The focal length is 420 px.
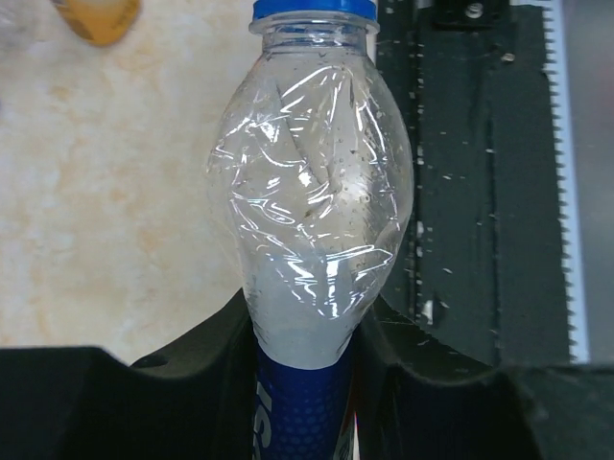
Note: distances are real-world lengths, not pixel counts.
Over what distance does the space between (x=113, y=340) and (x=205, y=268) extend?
8.8 centimetres

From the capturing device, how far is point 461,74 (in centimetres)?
36.3

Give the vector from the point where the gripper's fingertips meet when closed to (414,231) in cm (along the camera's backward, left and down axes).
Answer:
(-18.7, -8.7, -1.8)

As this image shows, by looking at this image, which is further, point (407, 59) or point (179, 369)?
point (407, 59)

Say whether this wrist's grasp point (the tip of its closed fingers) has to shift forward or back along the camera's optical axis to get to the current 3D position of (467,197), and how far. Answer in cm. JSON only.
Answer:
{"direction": "forward", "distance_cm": 18.9}

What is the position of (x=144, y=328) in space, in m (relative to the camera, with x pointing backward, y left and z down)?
(-0.318, 0.125, 0.076)

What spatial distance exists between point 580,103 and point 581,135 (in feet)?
0.102

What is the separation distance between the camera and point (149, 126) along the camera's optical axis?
35.6 centimetres

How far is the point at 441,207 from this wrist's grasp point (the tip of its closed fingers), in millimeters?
221

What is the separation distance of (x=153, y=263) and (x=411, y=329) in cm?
27.5

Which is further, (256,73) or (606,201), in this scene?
(606,201)

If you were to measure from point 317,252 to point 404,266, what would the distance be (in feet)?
0.832

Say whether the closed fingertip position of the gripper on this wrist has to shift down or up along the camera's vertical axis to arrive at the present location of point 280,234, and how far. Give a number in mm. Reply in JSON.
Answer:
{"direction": "up", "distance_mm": 18}

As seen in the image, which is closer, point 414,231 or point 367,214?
point 367,214

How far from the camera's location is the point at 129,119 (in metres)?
0.357

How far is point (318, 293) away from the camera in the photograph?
91 millimetres

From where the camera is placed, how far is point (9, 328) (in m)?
0.318

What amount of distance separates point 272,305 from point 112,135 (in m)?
0.321

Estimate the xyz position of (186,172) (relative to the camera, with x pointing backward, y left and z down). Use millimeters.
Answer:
(-347, 101, -49)

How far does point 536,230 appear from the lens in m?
0.329

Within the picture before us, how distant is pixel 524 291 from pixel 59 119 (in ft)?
1.352

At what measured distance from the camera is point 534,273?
1.054 feet

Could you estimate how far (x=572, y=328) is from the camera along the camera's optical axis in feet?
1.023

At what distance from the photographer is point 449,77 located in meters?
0.363

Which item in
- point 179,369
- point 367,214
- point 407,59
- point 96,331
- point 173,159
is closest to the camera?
point 179,369

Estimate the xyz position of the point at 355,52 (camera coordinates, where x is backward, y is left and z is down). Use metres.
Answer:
(-0.100, -0.012, -0.043)

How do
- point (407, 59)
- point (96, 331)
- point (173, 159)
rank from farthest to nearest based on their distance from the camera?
point (407, 59) → point (173, 159) → point (96, 331)
